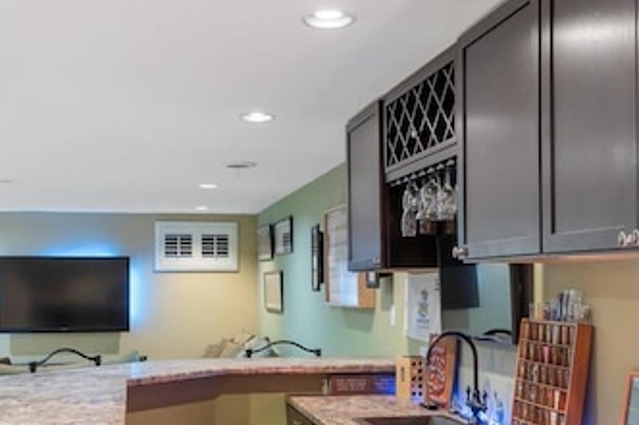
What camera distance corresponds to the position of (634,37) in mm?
1650

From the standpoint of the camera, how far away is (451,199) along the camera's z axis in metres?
2.89

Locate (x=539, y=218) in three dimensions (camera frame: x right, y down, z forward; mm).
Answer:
(564, 16, 2043)

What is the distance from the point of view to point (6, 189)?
23.3ft

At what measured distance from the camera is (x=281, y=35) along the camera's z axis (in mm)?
2792

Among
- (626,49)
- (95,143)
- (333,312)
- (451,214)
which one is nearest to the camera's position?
(626,49)

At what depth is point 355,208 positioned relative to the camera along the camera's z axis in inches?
147

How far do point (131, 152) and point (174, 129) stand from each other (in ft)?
2.88

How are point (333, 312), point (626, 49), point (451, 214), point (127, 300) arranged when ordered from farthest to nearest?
point (127, 300)
point (333, 312)
point (451, 214)
point (626, 49)

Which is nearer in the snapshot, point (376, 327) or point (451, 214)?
point (451, 214)

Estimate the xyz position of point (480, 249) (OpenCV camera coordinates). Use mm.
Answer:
(485, 112, 2403)

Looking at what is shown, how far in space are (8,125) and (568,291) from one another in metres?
3.07

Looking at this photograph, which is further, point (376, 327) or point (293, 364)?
point (376, 327)

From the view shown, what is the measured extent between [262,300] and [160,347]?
1.37m

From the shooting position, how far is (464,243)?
2527mm

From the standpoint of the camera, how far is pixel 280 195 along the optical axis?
7.67 meters

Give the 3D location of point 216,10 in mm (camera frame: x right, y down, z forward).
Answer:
(-321, -628, 2533)

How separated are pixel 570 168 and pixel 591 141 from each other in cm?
11

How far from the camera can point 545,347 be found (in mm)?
2614

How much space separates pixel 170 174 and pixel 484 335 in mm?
3641

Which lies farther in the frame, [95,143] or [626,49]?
[95,143]

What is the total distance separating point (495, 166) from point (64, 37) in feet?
5.03

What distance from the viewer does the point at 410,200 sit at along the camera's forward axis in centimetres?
318
